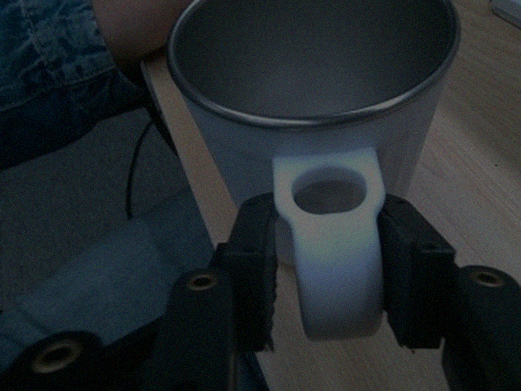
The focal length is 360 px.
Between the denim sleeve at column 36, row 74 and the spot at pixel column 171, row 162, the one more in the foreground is the denim sleeve at column 36, row 74.
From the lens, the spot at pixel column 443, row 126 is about 20.1 centimeters away.
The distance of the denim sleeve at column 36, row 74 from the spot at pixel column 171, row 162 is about 84.7 centimeters.
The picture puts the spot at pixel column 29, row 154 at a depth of 27.6 centimeters.
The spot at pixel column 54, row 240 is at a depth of 99.4 centimeters.
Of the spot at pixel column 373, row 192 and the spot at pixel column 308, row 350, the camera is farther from the spot at pixel column 308, row 350.
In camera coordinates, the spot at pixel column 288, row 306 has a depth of 15.9 centimeters.
